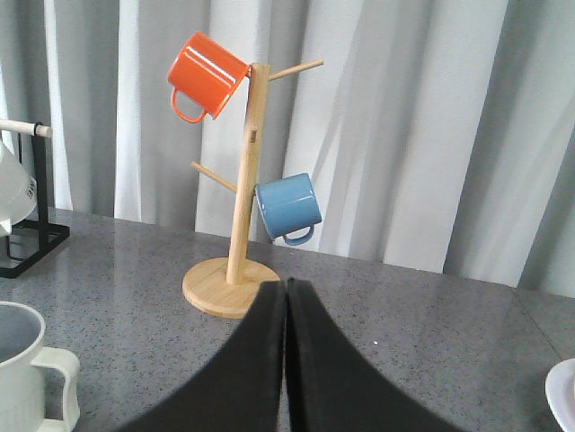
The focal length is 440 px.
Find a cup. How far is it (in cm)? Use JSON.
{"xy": [288, 206], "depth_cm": 51.8}
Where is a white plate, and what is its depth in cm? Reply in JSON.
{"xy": [560, 382], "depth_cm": 45.0}
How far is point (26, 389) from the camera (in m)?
0.313
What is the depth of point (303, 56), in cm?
63.0
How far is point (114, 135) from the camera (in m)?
0.714
